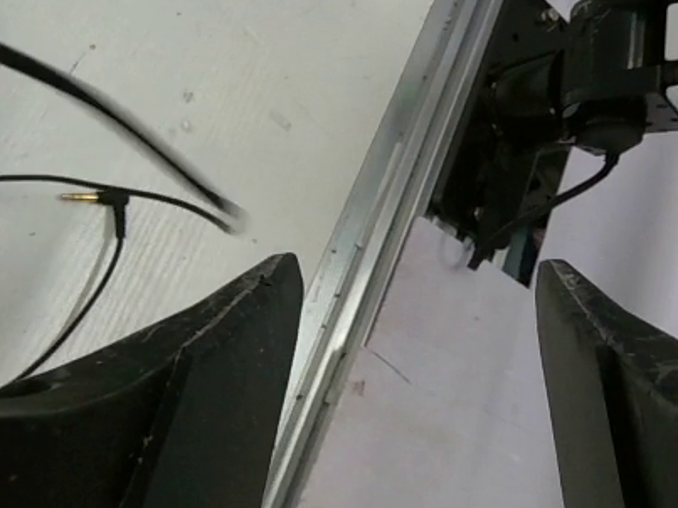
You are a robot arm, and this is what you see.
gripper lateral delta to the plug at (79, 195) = left by 0.159 m
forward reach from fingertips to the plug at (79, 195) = 0.107 m
